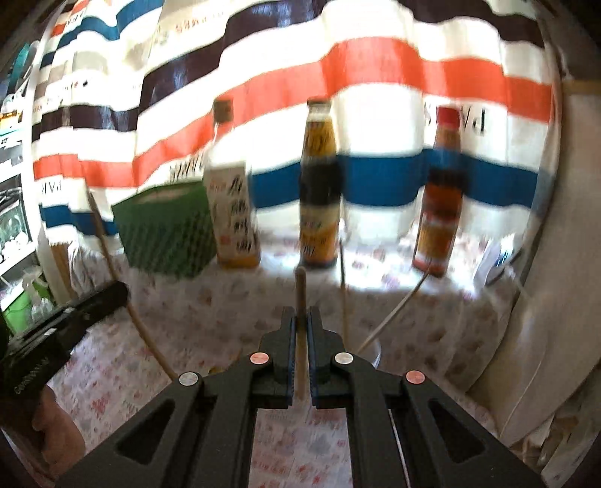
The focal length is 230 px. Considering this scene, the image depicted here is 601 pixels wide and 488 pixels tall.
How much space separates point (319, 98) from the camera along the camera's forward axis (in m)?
0.248

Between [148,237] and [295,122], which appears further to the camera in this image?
[148,237]

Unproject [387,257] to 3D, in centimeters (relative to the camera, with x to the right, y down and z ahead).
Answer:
(14.6, 0.7, 36.8)

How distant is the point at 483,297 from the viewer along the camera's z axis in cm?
26.5

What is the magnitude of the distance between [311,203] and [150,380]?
0.398 metres

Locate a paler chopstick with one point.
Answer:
(300, 289)

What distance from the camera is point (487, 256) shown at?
10.72 inches

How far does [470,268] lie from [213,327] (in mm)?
481

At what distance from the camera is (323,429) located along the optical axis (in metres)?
0.246

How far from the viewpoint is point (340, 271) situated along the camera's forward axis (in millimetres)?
331

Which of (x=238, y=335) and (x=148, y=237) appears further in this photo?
(x=238, y=335)

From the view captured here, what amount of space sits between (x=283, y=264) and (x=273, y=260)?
0.020m

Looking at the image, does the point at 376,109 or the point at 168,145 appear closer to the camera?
the point at 376,109

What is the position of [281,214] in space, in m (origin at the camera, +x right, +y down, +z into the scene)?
(-0.030, -0.061, 0.359)

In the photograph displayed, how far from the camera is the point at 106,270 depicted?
0.430 m

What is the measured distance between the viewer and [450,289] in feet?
0.931

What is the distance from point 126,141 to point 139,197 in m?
0.147

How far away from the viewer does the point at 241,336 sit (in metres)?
0.396
